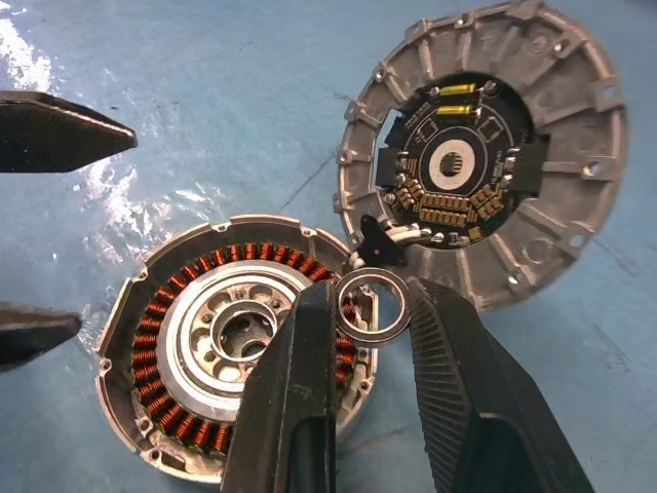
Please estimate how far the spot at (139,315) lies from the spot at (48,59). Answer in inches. 10.2 inches
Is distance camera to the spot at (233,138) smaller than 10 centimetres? No
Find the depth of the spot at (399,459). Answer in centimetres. 13.6 centimetres
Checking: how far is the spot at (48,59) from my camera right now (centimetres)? 29.7 centimetres
